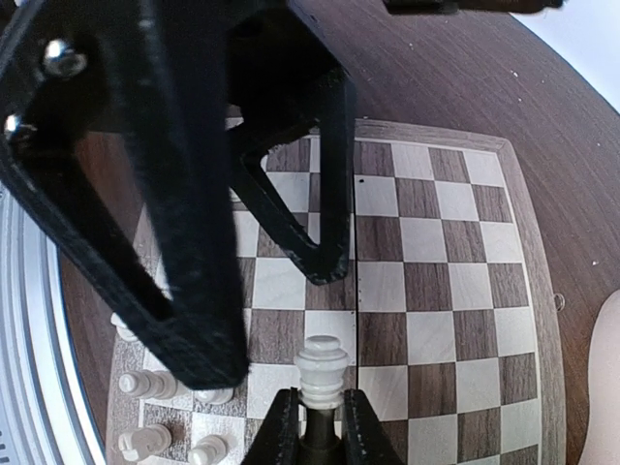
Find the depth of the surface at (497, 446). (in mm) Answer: approximately 142 millimeters
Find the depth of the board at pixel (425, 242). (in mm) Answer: approximately 198 millimeters
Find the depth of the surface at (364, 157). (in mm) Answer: approximately 225 millimeters
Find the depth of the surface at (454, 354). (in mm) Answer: approximately 168 millimeters
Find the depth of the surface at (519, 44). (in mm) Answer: approximately 374 millimeters
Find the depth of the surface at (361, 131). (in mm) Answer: approximately 236 millimeters
